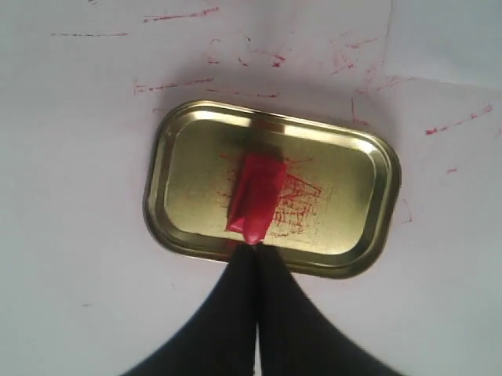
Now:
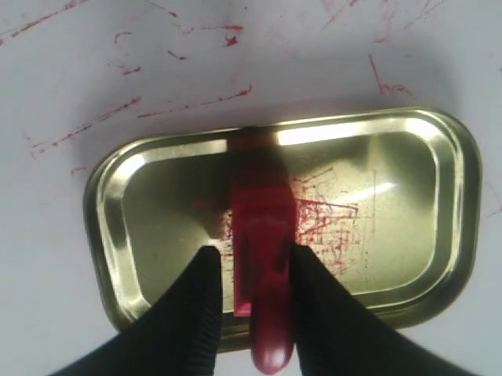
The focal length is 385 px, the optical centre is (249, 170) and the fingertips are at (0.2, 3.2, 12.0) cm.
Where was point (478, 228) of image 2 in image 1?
[391, 227]
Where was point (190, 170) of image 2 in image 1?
[225, 132]
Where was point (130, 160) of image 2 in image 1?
[192, 113]
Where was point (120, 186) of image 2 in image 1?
[179, 127]
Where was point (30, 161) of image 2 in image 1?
[131, 95]
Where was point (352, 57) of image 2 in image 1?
[341, 96]
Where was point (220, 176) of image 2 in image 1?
[242, 142]
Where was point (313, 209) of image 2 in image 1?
[293, 182]
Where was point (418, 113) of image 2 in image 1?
[371, 140]
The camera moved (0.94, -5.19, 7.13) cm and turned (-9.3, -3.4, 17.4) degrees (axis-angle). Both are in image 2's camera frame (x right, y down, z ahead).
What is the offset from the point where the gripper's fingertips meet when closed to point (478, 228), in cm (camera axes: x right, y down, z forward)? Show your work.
Match in image 1: (391, 227)
Lens distortion: small
Without the rotation = (391, 227) rotated by (9.3, 3.4, -17.4) degrees = (418, 116)
Parallax in y = 116 - 228 = -112 px
Pixels from centre = 116 - 170 = -54 px
Depth = (focal length * move down - pixels from centre * move ahead) / parallax = (385 * (-5.19) - (-54) * 7.13) / (-112) = (-1998.15 - (-385.02)) / (-112) = -1613.13 / (-112) = 14.4 cm
Right of the camera = (x - centre x) * depth / focal length = (478 - 249) * 14.4 / 385 = 8.6 cm
Down from the camera = (y - centre y) * depth / focal length = (228 - 170) * 14.4 / 385 = 2.2 cm
From the fingertips = (right, down, depth) - fingertips = (8.6, 2.2, 14.4) - (0.2, 3.2, 12.0) = (8.4, -1.0, 2.4) cm
Would closing now pinch that exact spot? no
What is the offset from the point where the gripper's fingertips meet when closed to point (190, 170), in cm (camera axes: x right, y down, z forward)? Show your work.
Match in image 1: (225, 132)
Lens distortion: small
Without the rotation = (225, 132) rotated by (9.3, 3.4, -17.4) degrees = (227, 74)
Parallax in y = 74 - 170 = -96 px
Pixels from centre = 74 - 170 = -96 px
Depth = (focal length * move down - pixels from centre * move ahead) / parallax = (385 * (-5.19) - (-96) * 7.13) / (-96) = (-1998.15 - (-684.48)) / (-96) = -1313.67 / (-96) = 13.7 cm
Right of the camera = (x - centre x) * depth / focal length = (190 - 249) * 13.7 / 385 = -2.1 cm
Down from the camera = (y - centre y) * depth / focal length = (170 - 170) * 13.7 / 385 = 0.0 cm
From the fingertips = (right, down, depth) - fingertips = (-2.1, 0.0, 13.7) - (0.2, 3.2, 12.0) = (-2.3, -3.2, 1.7) cm
Would closing now pinch that exact spot? no
